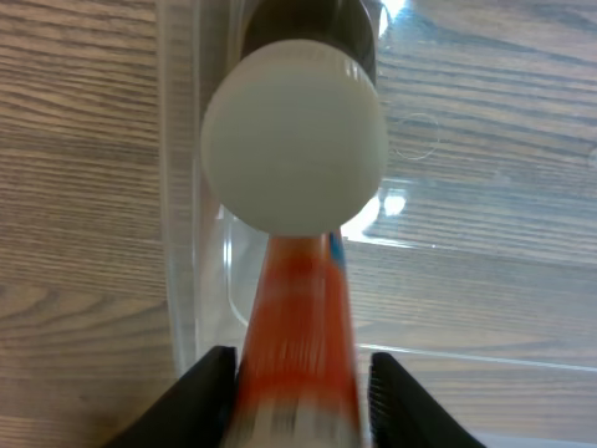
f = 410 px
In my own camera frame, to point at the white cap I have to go up.
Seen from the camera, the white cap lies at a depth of 0.058 m.
